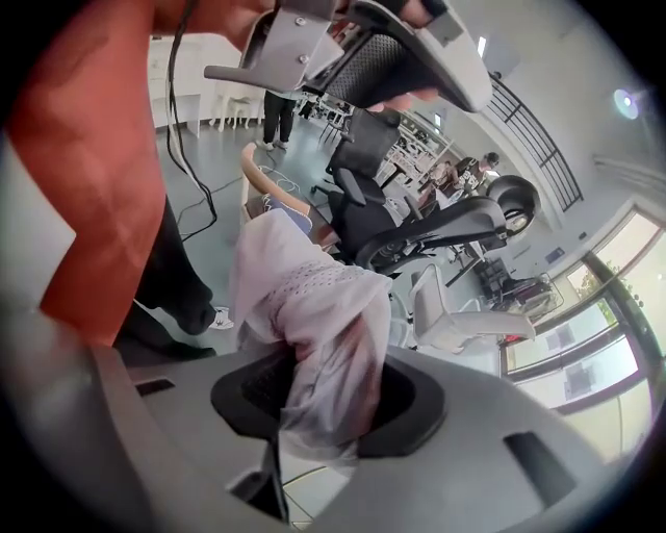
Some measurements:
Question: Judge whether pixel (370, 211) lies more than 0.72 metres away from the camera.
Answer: Yes

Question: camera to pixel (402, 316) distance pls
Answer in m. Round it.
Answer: It's 1.25 metres away.

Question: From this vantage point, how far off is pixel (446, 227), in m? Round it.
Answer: Its depth is about 0.46 metres.

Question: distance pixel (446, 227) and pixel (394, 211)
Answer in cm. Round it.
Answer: Around 254 centimetres, point to point.

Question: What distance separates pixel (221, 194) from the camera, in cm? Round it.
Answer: It's 118 centimetres away.

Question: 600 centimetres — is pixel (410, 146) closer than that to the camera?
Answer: Yes

